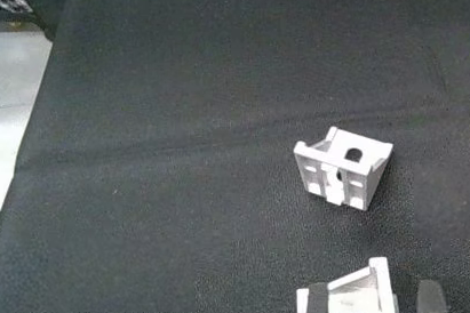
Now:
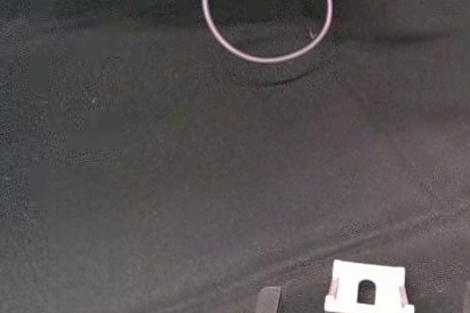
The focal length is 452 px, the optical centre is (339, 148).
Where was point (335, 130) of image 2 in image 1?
[372, 17]
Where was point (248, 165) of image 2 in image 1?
[284, 36]
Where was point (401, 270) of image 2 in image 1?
[390, 146]
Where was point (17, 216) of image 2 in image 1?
[95, 50]
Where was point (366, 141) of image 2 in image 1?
[399, 30]
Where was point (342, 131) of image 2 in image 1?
[379, 18]
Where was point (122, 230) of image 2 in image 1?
[170, 73]
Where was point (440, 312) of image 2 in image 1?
[417, 188]
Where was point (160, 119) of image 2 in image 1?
out of view
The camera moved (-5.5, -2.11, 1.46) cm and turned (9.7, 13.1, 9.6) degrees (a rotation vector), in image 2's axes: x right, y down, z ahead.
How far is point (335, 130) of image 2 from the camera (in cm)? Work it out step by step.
Match in image 1: (372, 17)
Lens distortion: small
Without the rotation = (372, 17) rotated by (-9.7, -13.1, -9.6) degrees = (253, 101)
Shift in x = 253 - 335 = -82 px
Pixels from centre = 253 - 339 = -86 px
Depth = (focal length · move right - pixels from centre · move ahead) / shift = (452 · (-5.5) - (-86) · 1.46) / (-82) = (-2486 - (-125.56)) / (-82) = -2360.44 / (-82) = 28.8 cm
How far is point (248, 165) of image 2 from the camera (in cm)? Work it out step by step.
Match in image 1: (284, 36)
Lens distortion: small
Without the rotation = (284, 36) rotated by (-9.7, -13.1, -9.6) degrees = (165, 130)
Shift in x = 165 - 248 = -83 px
Pixels from centre = 165 - 339 = -174 px
Depth = (focal length · move right - pixels from centre · move ahead) / shift = (452 · (-5.5) - (-174) · 1.46) / (-83) = (-2486 - (-254.04)) / (-83) = -2231.96 / (-83) = 26.9 cm
